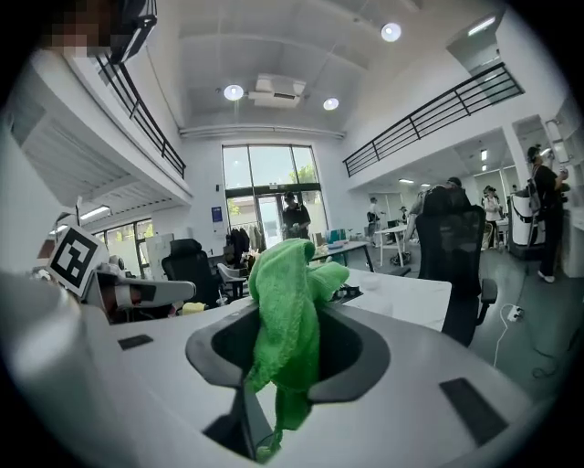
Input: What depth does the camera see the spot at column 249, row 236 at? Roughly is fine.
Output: 3.9 metres
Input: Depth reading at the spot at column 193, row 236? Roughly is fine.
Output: 3.5 metres
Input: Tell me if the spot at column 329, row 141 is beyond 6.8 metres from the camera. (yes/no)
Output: No
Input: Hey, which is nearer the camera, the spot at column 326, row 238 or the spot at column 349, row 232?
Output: The spot at column 326, row 238
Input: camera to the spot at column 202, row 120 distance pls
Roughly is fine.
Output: 3.3 metres
